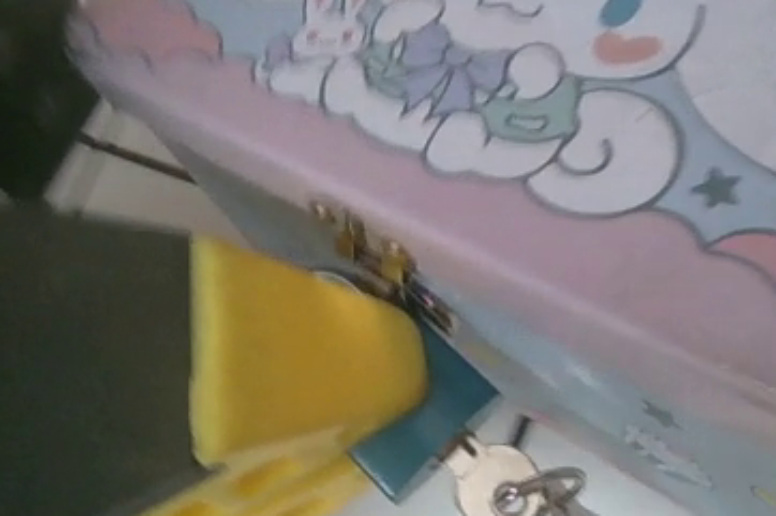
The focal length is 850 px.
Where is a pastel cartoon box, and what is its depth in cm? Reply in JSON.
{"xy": [732, 84], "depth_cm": 11.4}
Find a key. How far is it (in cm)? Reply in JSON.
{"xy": [489, 469], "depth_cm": 13.4}
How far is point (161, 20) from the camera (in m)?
0.154
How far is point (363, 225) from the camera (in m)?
0.126
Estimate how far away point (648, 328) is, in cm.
10.1
